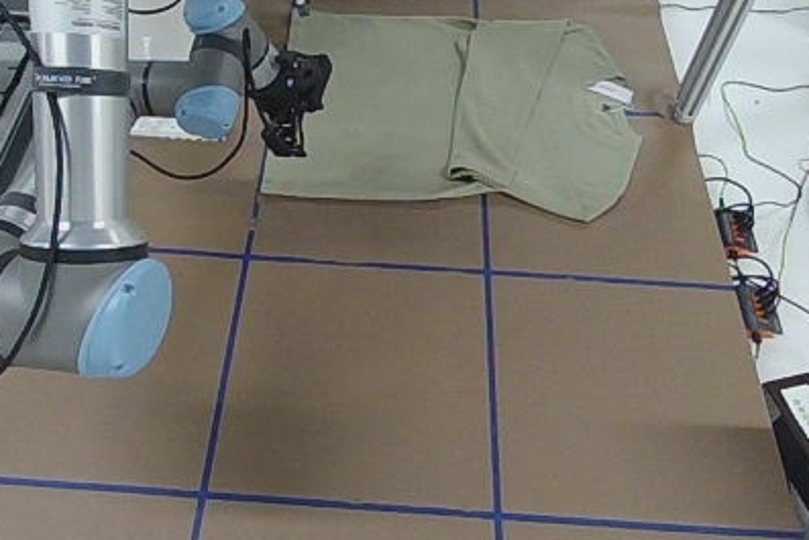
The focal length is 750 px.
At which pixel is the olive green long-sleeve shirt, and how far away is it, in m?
(536, 111), 1.453 m
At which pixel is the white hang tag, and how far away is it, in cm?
(604, 86), 148.7 cm
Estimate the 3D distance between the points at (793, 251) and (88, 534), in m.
1.293
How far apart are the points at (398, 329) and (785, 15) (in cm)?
136.7
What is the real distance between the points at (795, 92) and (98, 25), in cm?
157.7
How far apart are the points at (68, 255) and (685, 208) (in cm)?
106.4
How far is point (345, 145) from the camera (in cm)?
139.9
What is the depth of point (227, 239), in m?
1.272
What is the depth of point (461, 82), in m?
1.488
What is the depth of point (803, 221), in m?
1.432
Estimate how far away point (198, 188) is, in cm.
133.9
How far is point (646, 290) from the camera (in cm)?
121.9
